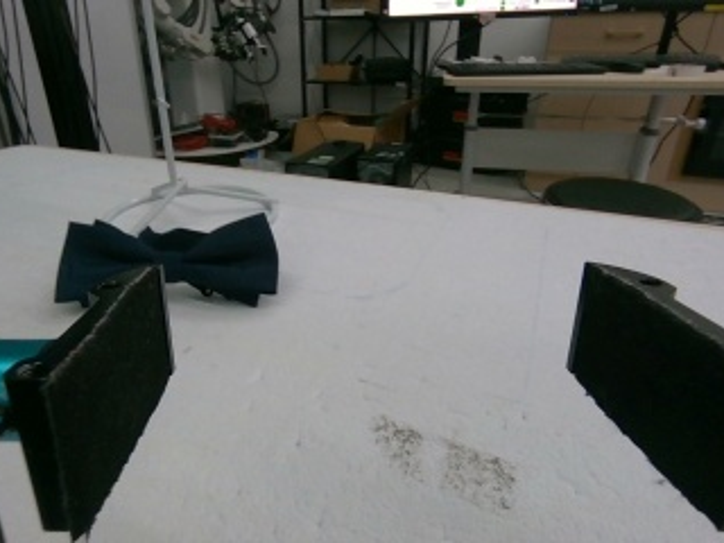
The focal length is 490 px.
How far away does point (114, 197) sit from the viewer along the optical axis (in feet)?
1.411

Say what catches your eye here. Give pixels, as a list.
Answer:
- dark navy bow (173,261)

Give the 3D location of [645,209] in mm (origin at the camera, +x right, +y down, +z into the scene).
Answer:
(588, -130, 1075)

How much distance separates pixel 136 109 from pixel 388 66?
4.670 feet

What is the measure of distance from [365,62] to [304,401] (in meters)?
3.005

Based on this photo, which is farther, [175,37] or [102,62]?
[175,37]

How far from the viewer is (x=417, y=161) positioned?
290.0 cm

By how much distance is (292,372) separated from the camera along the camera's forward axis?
0.217 metres

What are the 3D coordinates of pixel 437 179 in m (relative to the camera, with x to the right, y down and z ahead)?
(0.395, -0.486, 2.652)

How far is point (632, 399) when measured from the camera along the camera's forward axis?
0.291 feet

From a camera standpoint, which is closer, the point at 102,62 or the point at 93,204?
the point at 93,204

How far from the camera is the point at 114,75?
224.3 cm

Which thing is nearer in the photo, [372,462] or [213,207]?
[372,462]

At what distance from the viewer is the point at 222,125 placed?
3010 millimetres

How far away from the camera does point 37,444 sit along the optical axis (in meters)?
0.057

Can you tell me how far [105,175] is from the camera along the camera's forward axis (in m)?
0.497

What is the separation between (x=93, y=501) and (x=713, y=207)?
101.02 inches
